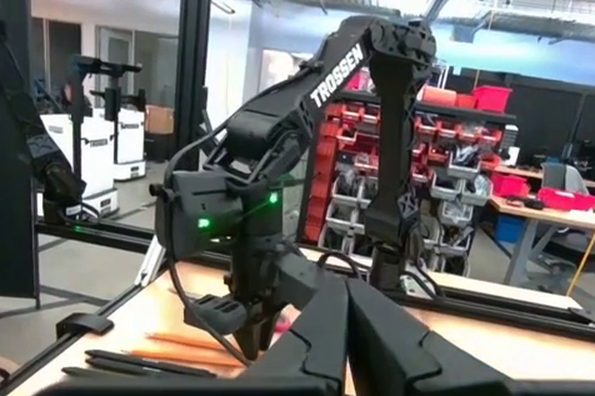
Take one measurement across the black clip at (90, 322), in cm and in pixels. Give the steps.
Actual size ~ 6.1 cm
Opposite edges: (57, 326), (111, 321)
Apparent size = sqrt((111 - 57)**2 + (326 - 321)**2) = 54 px
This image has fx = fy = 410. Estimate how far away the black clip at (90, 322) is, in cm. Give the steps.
Distance = focal length * actual size / apparent size = 410 * 6.1 / 54 = 46.3 cm
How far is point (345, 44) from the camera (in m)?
0.434
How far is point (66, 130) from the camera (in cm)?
262.5
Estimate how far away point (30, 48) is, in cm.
161.6
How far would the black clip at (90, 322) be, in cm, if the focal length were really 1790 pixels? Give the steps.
Distance = focal length * actual size / apparent size = 1790 * 6.1 / 54 = 202.2 cm
